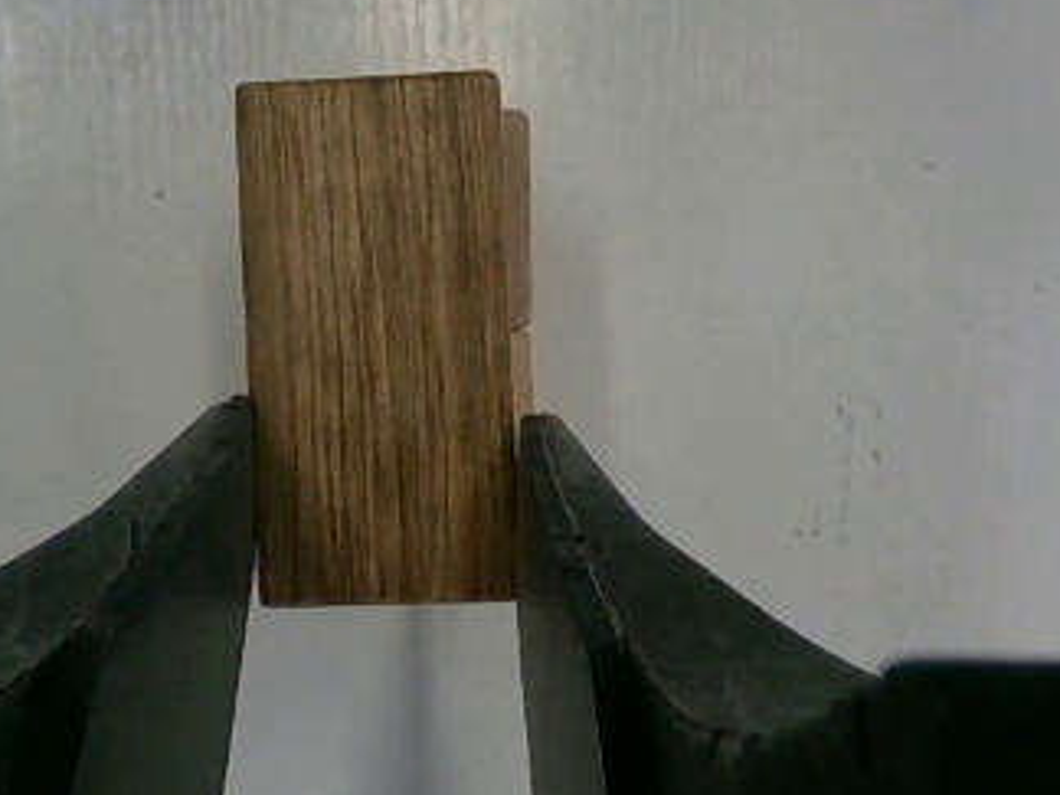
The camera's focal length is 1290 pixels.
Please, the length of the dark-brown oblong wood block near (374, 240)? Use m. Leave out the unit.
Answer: 0.058
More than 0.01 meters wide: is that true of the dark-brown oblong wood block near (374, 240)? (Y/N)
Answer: Y.
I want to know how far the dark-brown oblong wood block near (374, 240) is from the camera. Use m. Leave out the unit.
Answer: 0.143
